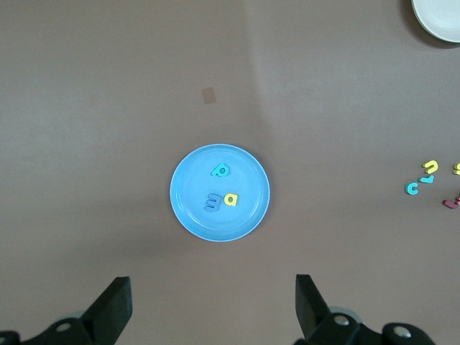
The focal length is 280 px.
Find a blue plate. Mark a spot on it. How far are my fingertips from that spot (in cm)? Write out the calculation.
Where the fingertips would meet: pixel (214, 280), depth ≈ 16.4 cm
Blue plate: pixel (219, 192), depth ≈ 56.9 cm
Ahead = object depth - fingertip depth = 56.9 - 16.4 = 40.5 cm
Right of the fingertips ≈ -1.5 cm
Down from the fingertips ≈ -2.8 cm
Distance = √(ahead² + right² + down²) = √(40.5² + (-1.5)² + (-2.8)²) = 40.6 cm
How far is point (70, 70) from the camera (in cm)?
54.2
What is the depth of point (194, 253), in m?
0.594
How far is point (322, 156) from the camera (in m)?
0.566
